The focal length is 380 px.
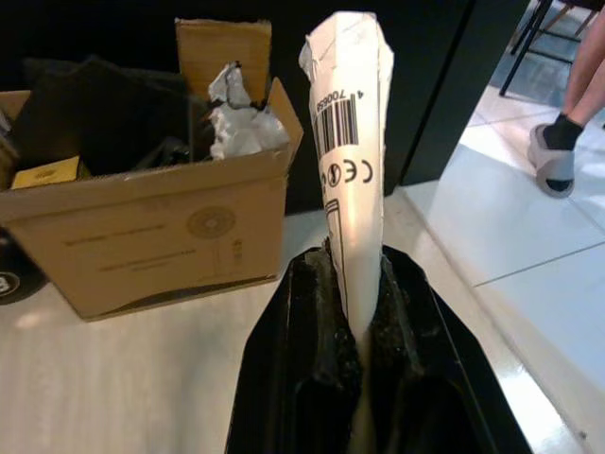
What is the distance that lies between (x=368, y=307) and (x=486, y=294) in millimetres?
962

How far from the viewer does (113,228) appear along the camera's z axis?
59.8cm

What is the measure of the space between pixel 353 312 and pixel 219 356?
75.3cm

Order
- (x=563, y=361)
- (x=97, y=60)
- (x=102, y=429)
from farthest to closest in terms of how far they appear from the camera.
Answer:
(x=563, y=361) → (x=102, y=429) → (x=97, y=60)

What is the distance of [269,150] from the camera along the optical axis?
56.3cm

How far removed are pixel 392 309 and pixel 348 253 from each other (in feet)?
0.040

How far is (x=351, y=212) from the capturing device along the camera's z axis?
69 mm

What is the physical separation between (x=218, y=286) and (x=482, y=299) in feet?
2.016

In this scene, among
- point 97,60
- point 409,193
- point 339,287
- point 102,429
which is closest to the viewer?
point 339,287

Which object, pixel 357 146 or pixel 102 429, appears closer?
pixel 357 146

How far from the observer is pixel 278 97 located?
67.4 centimetres

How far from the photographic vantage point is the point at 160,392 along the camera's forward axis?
2.309 feet

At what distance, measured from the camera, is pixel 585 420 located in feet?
2.476

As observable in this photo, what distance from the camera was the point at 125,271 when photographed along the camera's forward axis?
693mm

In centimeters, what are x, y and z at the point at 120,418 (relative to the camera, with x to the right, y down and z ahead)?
(-31.7, 34.7, 67.1)

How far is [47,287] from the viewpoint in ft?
2.661

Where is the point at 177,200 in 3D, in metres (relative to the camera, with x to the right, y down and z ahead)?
(-0.192, -0.033, 0.593)

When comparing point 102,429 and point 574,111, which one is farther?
point 574,111

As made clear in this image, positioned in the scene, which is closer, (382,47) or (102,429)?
(382,47)

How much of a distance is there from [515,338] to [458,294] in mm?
150

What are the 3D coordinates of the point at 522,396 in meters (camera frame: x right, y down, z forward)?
(0.449, 0.355, 0.768)

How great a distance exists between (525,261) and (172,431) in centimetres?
90.9

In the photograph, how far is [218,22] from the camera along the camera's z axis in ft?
1.953
